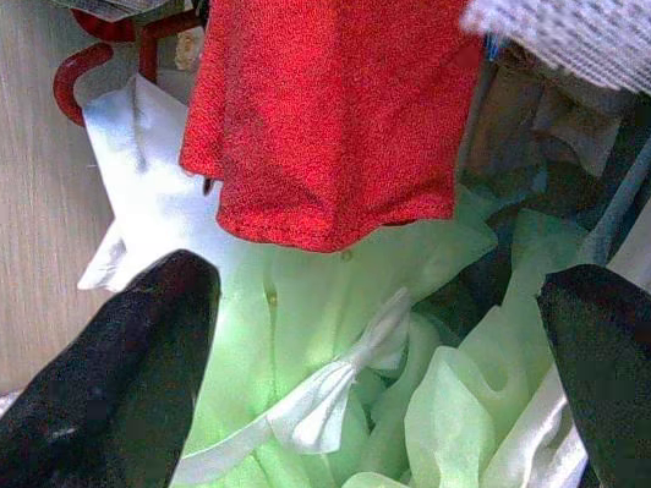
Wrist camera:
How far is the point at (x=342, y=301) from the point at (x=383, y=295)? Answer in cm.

3.9 centimetres

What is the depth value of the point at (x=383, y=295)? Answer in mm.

329 millimetres

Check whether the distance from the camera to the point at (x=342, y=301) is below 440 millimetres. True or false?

true

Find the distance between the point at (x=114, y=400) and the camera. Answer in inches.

2.3 inches

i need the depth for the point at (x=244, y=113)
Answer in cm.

10.3 centimetres

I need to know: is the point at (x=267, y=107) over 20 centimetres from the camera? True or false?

false

